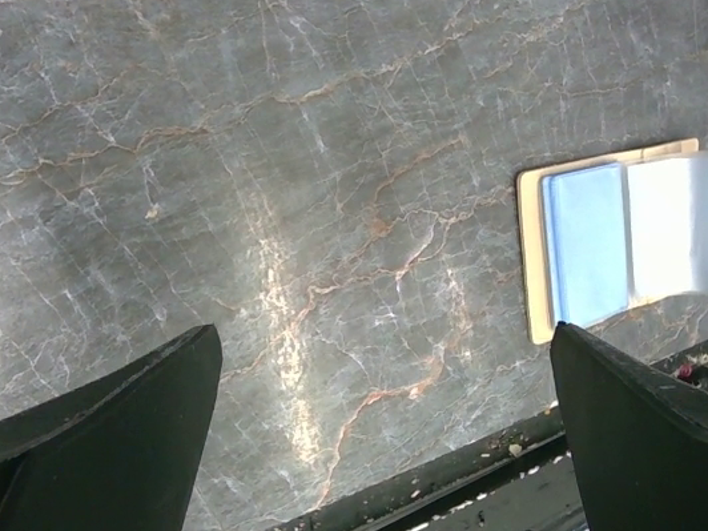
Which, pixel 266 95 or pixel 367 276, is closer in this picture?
pixel 266 95

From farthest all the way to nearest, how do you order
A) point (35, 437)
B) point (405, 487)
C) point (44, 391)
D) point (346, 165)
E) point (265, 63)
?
1. point (405, 487)
2. point (346, 165)
3. point (265, 63)
4. point (44, 391)
5. point (35, 437)

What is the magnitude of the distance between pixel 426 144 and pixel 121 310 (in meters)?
0.17

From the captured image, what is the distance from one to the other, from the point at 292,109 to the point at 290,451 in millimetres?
163

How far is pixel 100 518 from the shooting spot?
0.09 metres

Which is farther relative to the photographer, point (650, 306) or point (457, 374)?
point (650, 306)

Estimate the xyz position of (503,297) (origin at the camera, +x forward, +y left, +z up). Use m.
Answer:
(0.331, -0.087, -0.019)

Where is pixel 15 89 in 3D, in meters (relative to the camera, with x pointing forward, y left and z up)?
(0.220, 0.124, 0.065)

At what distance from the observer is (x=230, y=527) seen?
0.28 m

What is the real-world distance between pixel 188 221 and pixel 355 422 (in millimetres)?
132

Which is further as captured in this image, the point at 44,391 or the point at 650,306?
the point at 650,306

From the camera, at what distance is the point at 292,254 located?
10.74 inches

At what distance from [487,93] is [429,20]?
1.99 inches

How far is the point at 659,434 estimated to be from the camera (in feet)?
0.29

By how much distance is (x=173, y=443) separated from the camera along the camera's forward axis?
4.70 inches

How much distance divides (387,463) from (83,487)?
0.798 feet

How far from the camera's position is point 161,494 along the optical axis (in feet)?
0.37

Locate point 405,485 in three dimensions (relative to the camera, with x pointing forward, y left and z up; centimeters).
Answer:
(31.8, -2.9, -12.2)

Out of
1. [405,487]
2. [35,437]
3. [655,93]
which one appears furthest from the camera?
[655,93]

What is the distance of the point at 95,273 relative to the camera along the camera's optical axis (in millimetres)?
238

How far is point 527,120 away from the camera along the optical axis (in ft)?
1.06

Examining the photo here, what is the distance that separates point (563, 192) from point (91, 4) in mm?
251

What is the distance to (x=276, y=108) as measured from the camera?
26.2 centimetres
